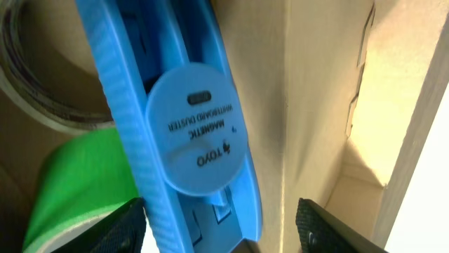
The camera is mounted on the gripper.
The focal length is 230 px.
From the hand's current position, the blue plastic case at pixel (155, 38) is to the left.
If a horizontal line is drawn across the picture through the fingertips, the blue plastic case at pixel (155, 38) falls above it.
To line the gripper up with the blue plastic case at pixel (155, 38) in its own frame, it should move 2.5 centimetres left and 6.5 centimetres up.
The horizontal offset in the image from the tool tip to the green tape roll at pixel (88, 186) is 6.1 centimetres left.
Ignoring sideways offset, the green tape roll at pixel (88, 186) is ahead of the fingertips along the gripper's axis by 0.9 centimetres.
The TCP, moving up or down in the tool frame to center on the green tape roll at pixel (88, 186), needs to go 0.4 centimetres up.
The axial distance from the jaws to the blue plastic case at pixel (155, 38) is 2.0 centimetres.
